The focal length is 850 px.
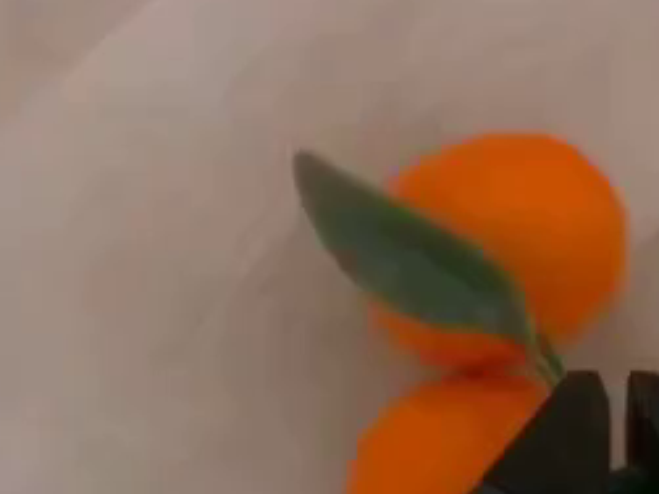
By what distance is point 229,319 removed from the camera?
0.163 meters

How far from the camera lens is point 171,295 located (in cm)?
16.2

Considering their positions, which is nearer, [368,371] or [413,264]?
[413,264]

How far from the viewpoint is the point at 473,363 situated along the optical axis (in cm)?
13.9

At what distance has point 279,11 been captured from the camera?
15.7 centimetres

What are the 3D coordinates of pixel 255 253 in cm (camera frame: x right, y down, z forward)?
(-1.2, 0.1, 16.1)

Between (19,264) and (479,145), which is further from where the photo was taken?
(19,264)

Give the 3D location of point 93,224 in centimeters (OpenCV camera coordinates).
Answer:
(-4.0, -0.4, 16.1)

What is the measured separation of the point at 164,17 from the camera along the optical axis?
0.516 feet

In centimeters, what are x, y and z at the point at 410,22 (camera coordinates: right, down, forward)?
(1.5, -4.1, 15.6)

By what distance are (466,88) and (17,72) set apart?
7.6cm

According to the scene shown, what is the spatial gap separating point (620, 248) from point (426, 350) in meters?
0.036

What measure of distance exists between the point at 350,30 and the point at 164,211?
0.046m

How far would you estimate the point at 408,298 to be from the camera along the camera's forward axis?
0.410 feet

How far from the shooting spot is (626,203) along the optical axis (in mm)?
159

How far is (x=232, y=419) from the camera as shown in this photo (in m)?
0.165

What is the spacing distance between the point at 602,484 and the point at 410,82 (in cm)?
10.0

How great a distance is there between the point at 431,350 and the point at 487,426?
0.015 metres

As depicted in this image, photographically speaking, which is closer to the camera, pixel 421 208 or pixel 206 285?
pixel 421 208

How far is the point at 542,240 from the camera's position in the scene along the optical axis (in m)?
0.124
